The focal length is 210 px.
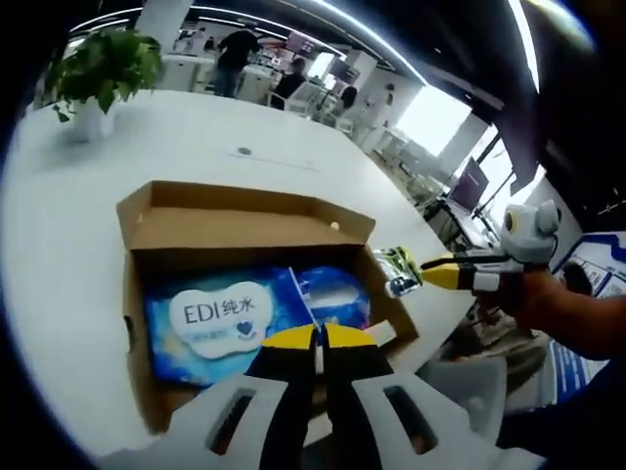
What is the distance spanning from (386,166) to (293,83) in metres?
2.795

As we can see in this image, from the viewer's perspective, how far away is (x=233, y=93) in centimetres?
211.3

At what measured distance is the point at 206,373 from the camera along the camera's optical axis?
0.142 m

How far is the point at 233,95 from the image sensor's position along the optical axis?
2.149 m

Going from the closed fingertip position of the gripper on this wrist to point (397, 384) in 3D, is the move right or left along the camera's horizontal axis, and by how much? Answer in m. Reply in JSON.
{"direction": "right", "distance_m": 0.029}

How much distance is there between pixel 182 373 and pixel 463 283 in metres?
0.309

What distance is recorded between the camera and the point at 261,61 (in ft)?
12.080

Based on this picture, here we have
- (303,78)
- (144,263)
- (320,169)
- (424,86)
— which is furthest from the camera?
(424,86)

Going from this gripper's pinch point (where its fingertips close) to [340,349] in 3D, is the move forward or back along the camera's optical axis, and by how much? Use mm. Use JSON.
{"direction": "back", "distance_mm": 45}

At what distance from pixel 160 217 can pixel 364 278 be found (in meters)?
0.290

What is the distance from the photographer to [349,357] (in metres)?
0.072

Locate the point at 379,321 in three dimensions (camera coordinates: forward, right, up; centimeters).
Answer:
(26.0, 8.1, -12.2)

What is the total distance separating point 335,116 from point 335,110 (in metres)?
0.102

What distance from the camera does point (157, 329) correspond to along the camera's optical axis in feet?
0.444

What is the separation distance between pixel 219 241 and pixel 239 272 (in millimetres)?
42

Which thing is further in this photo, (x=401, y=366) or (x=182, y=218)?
(x=401, y=366)

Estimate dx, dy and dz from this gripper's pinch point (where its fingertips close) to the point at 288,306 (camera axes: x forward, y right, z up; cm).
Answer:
(9.1, -3.3, -3.0)

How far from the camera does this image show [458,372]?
22.8 cm

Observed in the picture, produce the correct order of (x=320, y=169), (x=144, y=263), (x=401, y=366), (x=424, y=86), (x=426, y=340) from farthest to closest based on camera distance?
(x=424, y=86), (x=320, y=169), (x=426, y=340), (x=401, y=366), (x=144, y=263)

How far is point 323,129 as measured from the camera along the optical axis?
1033 mm

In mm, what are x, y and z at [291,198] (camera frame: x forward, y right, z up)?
(373, -53, 65)

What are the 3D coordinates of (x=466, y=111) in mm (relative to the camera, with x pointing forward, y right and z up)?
(3405, 3518, 2961)

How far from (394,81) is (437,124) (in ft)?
6.822

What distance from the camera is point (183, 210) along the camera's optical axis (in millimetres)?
256

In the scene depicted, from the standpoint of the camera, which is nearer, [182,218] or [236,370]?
[236,370]

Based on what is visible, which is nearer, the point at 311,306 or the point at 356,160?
the point at 311,306

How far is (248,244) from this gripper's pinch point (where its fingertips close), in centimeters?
11.0
